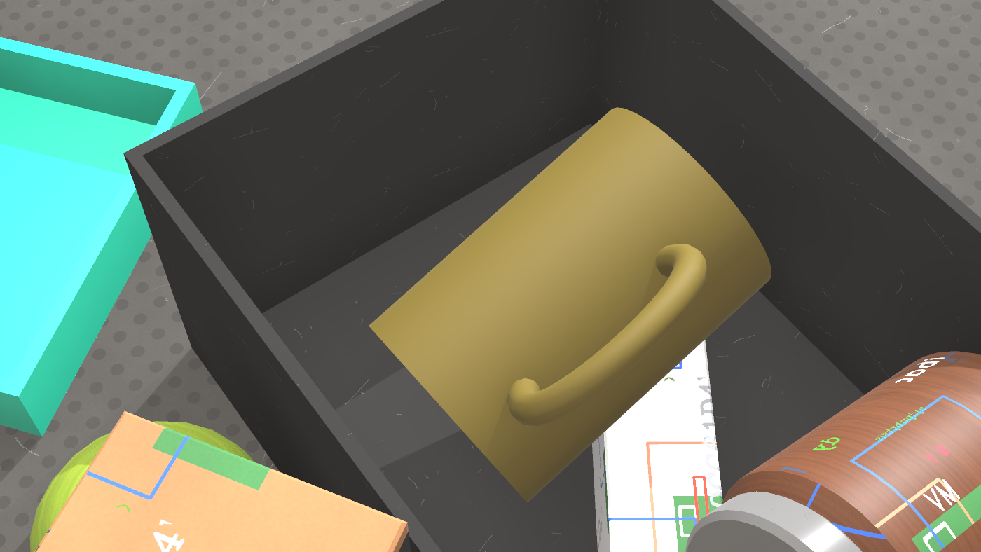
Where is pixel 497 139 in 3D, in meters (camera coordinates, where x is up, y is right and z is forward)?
(0.056, 0.003, 0.543)

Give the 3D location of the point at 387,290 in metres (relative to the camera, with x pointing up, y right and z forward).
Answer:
(-0.006, -0.041, 0.531)

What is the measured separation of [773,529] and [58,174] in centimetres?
34.9

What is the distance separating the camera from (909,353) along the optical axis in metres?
0.468

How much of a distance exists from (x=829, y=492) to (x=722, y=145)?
0.578 ft

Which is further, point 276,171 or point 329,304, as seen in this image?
point 329,304

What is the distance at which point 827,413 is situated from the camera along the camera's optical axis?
502 mm

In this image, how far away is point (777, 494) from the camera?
373 millimetres

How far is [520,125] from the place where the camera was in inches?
21.51

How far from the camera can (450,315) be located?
0.415 m

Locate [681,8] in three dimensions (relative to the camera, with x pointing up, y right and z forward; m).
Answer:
(0.096, 0.068, 0.477)

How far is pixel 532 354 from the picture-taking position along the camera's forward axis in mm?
408

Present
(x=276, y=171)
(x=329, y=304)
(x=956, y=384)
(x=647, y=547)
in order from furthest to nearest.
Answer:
(x=329, y=304) > (x=276, y=171) > (x=647, y=547) > (x=956, y=384)

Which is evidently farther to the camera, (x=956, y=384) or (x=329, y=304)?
(x=329, y=304)

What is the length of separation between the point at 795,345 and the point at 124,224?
0.875 feet

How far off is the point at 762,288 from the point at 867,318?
0.058 m

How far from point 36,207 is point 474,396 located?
0.244 meters

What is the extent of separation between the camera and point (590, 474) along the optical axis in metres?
0.487

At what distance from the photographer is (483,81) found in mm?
507

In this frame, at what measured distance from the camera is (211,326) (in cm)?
44.9

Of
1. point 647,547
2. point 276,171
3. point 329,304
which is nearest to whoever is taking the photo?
point 647,547

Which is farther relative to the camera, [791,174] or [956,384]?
[791,174]

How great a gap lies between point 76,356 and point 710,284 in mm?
246
